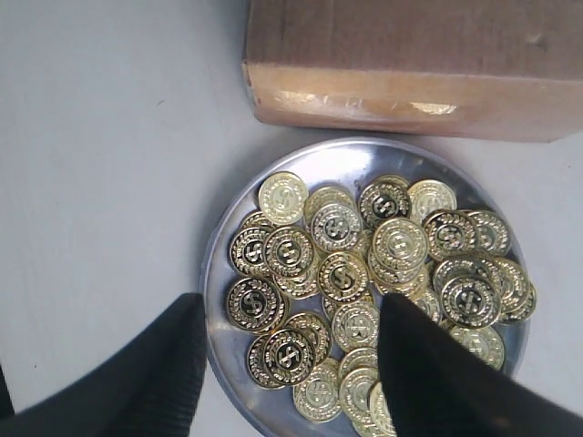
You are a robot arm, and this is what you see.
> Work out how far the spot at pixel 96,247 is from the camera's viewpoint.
about 30.6 cm
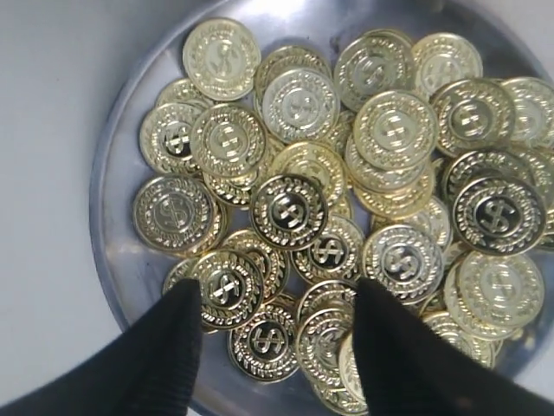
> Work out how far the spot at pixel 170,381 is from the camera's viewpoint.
about 8.9 cm
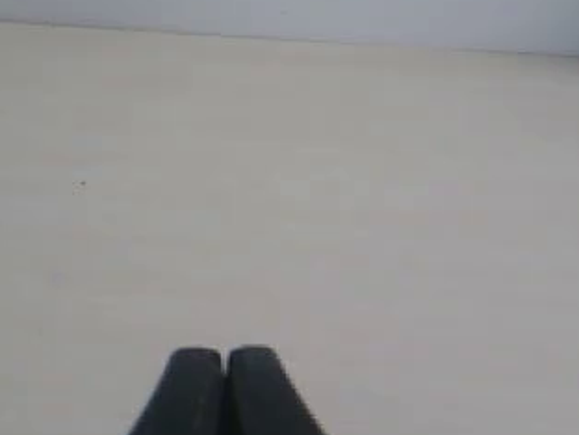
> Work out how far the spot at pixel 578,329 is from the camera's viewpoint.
about 43.4 cm
